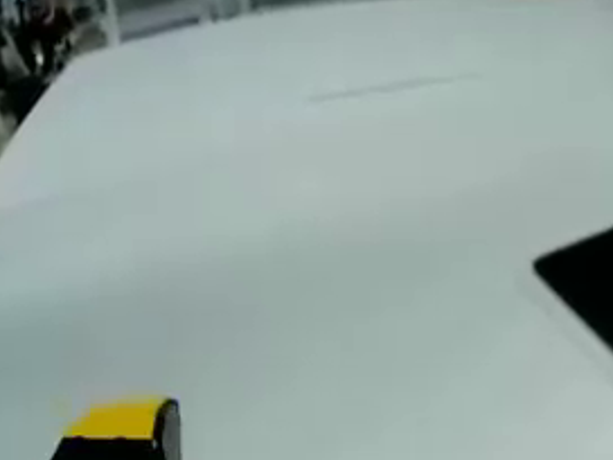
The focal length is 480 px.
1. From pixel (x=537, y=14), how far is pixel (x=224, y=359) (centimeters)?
104.7
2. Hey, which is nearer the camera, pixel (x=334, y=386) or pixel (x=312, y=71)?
pixel (x=334, y=386)
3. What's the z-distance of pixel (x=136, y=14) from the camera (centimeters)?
194.1
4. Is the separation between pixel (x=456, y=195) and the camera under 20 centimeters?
no
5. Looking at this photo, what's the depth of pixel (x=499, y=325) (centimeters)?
27.4
